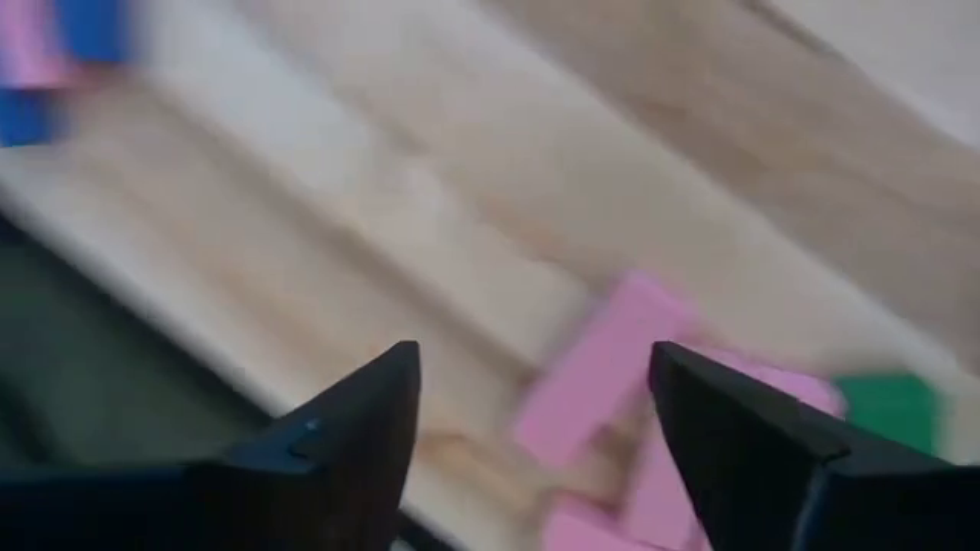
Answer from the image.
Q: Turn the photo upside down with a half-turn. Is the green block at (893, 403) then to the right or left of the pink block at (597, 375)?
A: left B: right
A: A
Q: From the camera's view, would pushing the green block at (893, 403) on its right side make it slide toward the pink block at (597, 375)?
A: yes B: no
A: A
